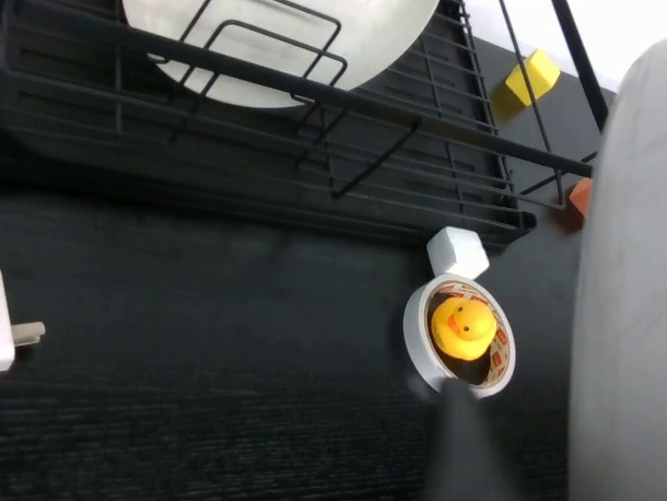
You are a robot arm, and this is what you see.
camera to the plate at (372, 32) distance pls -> 459 mm.
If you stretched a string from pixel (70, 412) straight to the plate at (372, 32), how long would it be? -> 308 mm.
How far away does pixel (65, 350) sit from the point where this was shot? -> 361 mm.
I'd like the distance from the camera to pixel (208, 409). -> 388 mm.
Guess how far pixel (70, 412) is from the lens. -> 348 mm.
